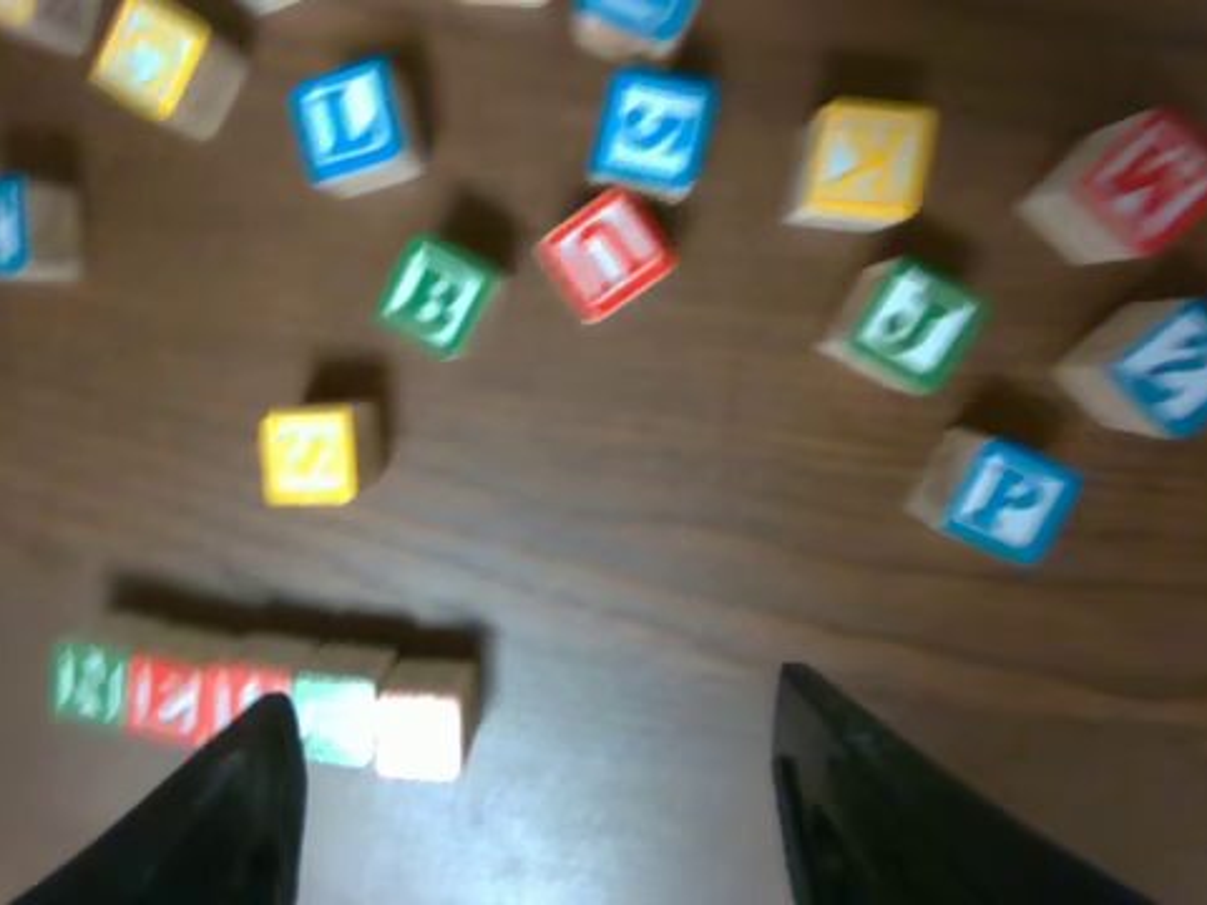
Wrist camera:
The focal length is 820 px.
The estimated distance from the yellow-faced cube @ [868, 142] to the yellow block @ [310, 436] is 19 centimeters.
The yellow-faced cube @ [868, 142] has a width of 3 centimeters.
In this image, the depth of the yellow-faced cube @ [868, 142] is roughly 23 centimeters.
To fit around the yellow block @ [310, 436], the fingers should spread 3 centimeters.
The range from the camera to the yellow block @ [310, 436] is 27 centimeters.
